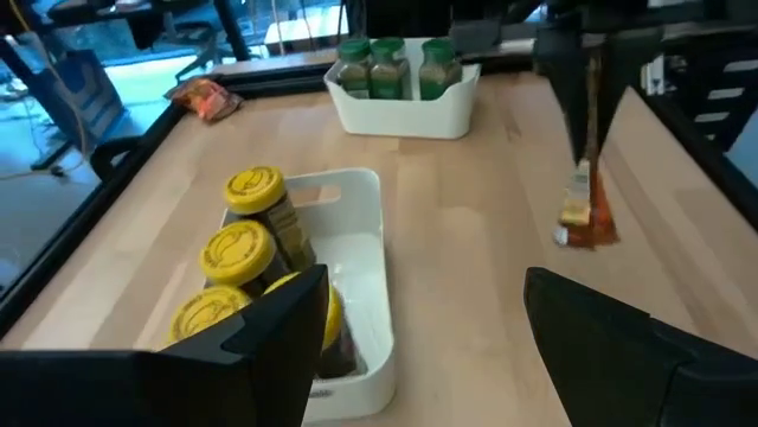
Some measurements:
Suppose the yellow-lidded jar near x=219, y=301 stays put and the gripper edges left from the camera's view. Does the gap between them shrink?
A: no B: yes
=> B
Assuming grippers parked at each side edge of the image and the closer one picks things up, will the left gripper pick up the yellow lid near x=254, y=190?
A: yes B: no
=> A
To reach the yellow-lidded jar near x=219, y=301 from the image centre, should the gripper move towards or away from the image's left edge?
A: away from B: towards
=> B
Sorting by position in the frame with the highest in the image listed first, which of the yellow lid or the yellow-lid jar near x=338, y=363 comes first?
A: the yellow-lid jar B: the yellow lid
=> B
